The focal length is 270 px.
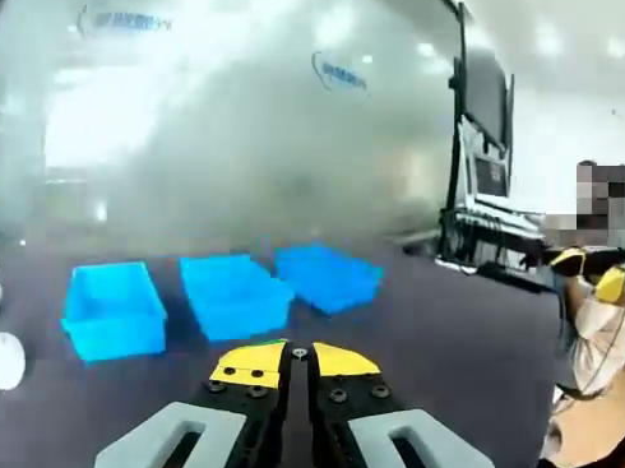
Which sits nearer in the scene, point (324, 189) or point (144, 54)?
point (144, 54)

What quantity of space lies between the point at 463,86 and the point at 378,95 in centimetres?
38.1

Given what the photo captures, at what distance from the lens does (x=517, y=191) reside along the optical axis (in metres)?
2.904

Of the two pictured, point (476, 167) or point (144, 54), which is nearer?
point (144, 54)

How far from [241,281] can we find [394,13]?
47.09 inches

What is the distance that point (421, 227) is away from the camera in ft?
4.161

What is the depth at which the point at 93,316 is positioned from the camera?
271mm

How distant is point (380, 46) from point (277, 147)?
2.021 ft

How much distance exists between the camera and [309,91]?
0.693 metres

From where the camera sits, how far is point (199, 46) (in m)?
0.473

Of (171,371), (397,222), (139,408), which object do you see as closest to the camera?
(139,408)

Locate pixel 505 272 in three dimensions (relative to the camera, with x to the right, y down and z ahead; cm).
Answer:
(49.5, 10.0, 55.9)

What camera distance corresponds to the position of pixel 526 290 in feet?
1.672

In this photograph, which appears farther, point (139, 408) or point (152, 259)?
point (152, 259)

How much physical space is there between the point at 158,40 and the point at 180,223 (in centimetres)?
43.6

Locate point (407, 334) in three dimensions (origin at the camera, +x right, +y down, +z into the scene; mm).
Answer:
(138, 145, 354)

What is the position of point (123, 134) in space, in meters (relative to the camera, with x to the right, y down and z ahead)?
(-0.390, -0.206, 0.433)

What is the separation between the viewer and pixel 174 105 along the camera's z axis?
0.485 m

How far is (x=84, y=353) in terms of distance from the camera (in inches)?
7.52

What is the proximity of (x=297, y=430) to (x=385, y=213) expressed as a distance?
94.1cm

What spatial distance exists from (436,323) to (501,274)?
1.098 feet

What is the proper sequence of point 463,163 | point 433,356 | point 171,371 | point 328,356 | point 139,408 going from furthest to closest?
point 463,163
point 433,356
point 171,371
point 139,408
point 328,356

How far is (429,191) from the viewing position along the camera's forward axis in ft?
4.100
